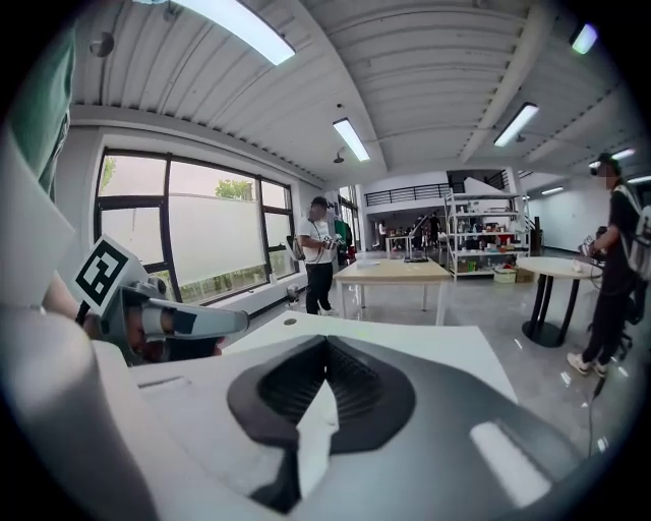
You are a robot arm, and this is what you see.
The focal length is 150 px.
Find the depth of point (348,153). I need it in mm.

2764 millimetres

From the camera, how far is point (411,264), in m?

1.488 metres

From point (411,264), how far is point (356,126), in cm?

219.5 centimetres

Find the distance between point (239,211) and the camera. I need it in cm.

241.6 centimetres

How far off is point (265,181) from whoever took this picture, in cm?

290.5 centimetres

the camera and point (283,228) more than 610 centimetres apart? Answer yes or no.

no

